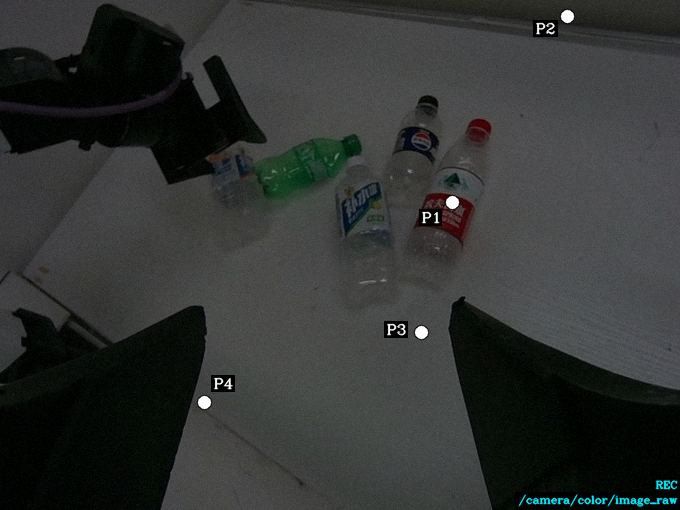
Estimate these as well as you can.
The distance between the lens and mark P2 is 24.6 inches.
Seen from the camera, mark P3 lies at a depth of 19.8 inches.
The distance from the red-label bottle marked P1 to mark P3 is 6.2 inches.
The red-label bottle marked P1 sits 19.3 inches from the camera.
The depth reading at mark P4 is 21.5 inches.
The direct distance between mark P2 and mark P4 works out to 30.0 inches.
